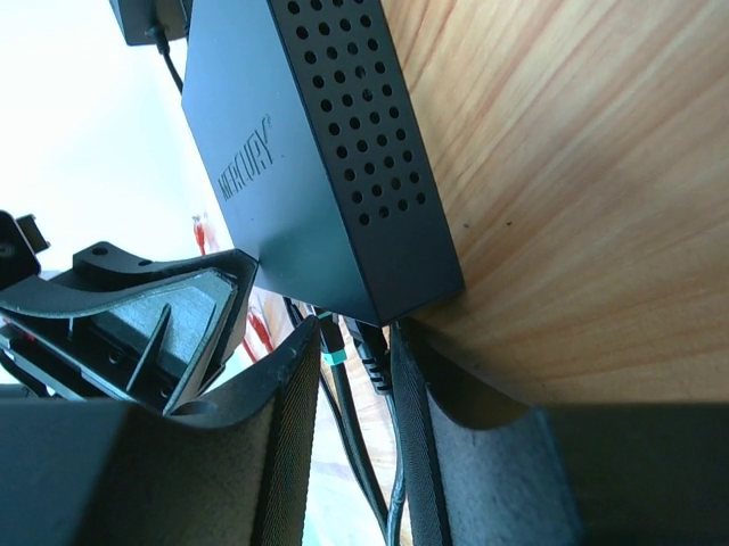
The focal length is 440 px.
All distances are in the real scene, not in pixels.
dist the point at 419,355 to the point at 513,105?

The distance is about 6.0 centimeters.

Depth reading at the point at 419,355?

About 10.7 centimeters from the camera.

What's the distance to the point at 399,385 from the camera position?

Estimated at 11.5 centimeters.

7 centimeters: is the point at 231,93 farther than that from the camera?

yes

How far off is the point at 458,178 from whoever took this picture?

Somewhere near 9.4 centimeters.

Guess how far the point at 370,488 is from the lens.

It's about 19.3 centimeters away.

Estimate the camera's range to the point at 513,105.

Roughly 7.5 centimeters from the viewpoint.

